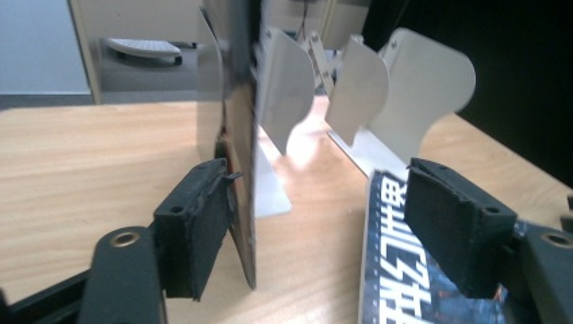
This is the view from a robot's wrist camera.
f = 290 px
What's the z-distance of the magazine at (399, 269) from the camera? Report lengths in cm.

23.9

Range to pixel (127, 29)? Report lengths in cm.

129.4

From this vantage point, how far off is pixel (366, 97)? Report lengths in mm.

381

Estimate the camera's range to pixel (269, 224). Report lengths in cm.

31.2

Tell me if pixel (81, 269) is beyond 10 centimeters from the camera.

Yes

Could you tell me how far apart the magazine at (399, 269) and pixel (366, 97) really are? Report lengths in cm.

22.4

